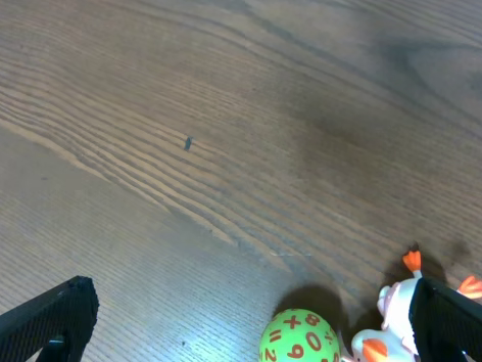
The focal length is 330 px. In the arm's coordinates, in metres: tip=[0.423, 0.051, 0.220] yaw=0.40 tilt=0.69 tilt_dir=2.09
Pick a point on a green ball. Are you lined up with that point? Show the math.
Green ball: pixel (298, 337)
Spot straight below the gripper: (269, 268)
Gap right in the picture ≈ 0.023 m
Gap up in the picture ≈ -0.050 m
Picture right, in the arm's axes = (cos(yaw), sin(yaw)) = (cos(0.40), sin(0.40)) = (0.921, 0.389)
Picture up, in the arm's axes = (-sin(yaw), cos(yaw)) = (-0.389, 0.921)
Move = gap right × picture right + gap up × picture up = 0.023 × (0.921, 0.389) + (-0.050) × (-0.389, 0.921) = (0.041, -0.037) m
Target = tip + move = (0.423, 0.051) + (0.041, -0.037) = (0.464, 0.014) m
Distance to move = √(0.041² + (-0.037)²) = 0.055 m
Lined up (within 0.02 m)? 0.055 ≥ 0.02, so no
